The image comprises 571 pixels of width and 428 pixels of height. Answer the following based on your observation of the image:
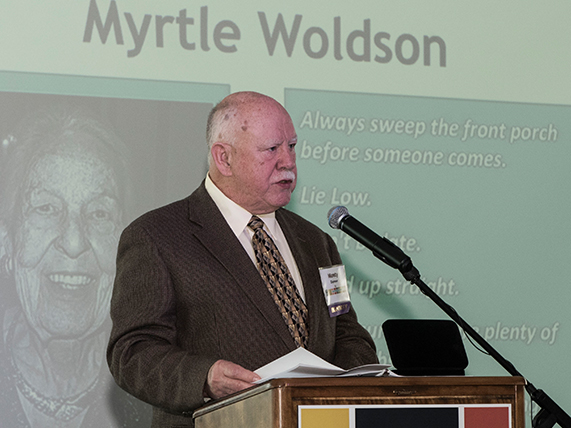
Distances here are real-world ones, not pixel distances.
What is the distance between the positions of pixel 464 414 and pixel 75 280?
312 cm

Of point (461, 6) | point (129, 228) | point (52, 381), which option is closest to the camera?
point (129, 228)

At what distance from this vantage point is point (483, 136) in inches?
318

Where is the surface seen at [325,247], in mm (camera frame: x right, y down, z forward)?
(134, 112, 6292)

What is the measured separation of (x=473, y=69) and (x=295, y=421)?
4.51 meters

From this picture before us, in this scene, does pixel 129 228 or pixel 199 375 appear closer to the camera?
pixel 199 375

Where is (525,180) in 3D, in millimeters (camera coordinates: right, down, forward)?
(1040, -145, 8151)

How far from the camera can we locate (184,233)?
5588 mm

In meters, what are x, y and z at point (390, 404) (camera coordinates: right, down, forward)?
(0.22, 0.40, 3.98)

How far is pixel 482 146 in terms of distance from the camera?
8043 mm

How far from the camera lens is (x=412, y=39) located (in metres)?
7.97

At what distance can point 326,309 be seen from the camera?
5.84 m

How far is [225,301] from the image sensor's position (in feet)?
17.7

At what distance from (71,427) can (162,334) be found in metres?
1.78

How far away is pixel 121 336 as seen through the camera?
17.1 ft

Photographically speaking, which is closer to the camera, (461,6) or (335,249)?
(335,249)

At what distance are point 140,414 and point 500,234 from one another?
189cm

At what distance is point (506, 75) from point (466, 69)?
0.68 feet

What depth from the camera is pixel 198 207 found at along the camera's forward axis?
19.0 feet

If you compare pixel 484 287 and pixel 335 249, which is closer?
pixel 335 249

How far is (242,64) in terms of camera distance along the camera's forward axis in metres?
7.47

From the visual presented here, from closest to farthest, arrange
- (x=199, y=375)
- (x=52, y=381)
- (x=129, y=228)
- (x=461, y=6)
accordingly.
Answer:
(x=199, y=375)
(x=129, y=228)
(x=52, y=381)
(x=461, y=6)

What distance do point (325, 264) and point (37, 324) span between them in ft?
4.09
